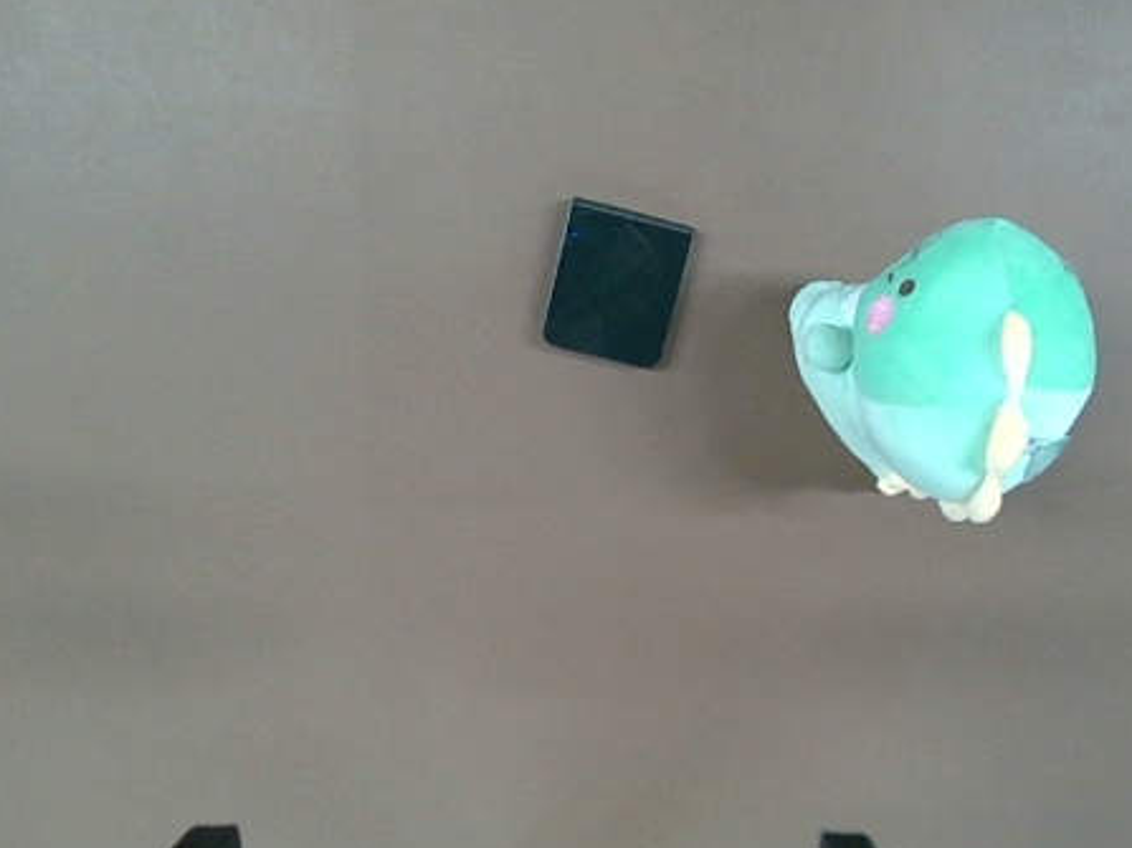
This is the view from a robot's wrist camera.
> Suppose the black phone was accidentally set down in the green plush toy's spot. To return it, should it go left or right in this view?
left
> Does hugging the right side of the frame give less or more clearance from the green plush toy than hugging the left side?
less
